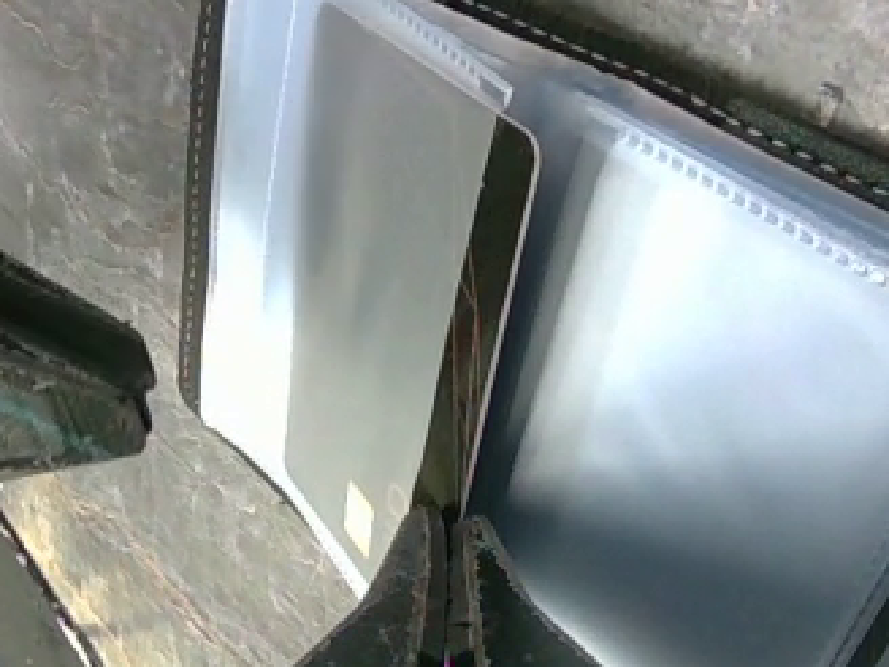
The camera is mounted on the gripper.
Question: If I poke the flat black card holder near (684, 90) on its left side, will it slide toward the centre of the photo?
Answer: no

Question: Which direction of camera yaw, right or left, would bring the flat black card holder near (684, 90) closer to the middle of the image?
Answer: right

